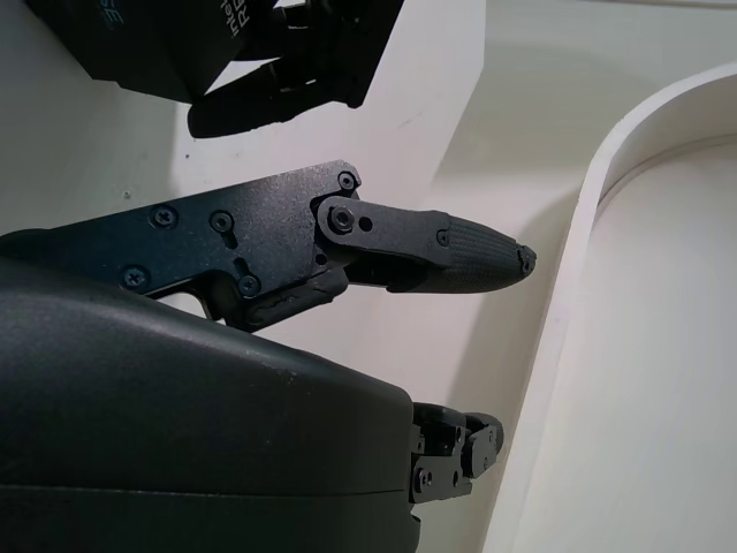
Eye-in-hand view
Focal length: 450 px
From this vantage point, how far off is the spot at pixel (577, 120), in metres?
Approximately 1.082 metres
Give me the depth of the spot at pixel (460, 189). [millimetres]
Approximately 1080 millimetres
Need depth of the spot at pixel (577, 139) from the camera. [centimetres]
Approximately 106.8 centimetres
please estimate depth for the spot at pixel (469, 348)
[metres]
Approximately 0.895 metres
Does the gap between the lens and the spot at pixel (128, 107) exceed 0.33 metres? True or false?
False
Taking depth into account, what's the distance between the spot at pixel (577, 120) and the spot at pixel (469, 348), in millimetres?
Approximately 627 millimetres
